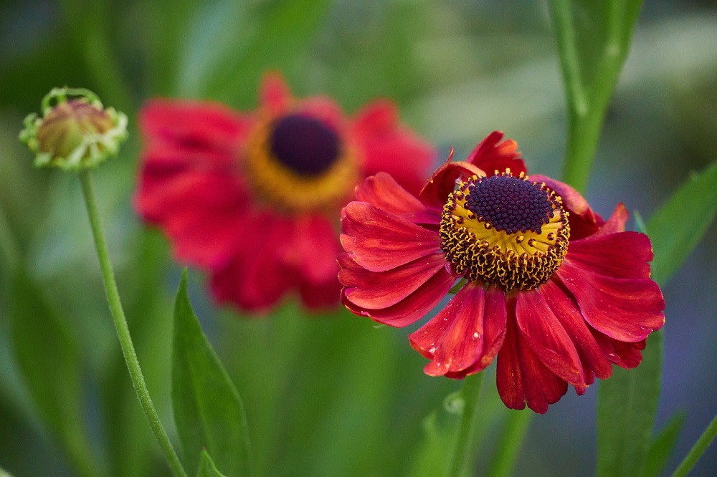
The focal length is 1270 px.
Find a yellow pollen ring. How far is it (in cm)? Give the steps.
Pixel: (502, 246)
Endpoints: (439, 231), (563, 254)
Size in pixels = sqrt((563 - 439)^2 + (254 - 231)^2) = 126 px
Actual size ≈ 1.9 cm
Distance from the camera = focal length * actual size / size in pixels = 1270 * 1.9 / 126 = 19.2 cm
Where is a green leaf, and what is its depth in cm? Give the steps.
Pixel: (204, 396)
Endpoints: (184, 270), (229, 475)
Size in pixels = sqrt((229 - 184)^2 + (475 - 270)^2) = 210 px
Actual size ≈ 3.3 cm
Distance from the camera = focal length * actual size / size in pixels = 1270 * 3.3 / 210 = 20.0 cm
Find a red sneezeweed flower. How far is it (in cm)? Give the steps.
Pixel: (505, 272)
Endpoints: (342, 218), (654, 329)
Size in pixels = sqrt((654 - 342)^2 + (329 - 218)^2) = 331 px
Actual size ≈ 5.0 cm
Distance from the camera = focal length * actual size / size in pixels = 1270 * 5.0 / 331 = 19.2 cm
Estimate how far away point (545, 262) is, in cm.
19.3
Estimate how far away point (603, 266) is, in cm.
19.3
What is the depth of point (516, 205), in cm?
19.2
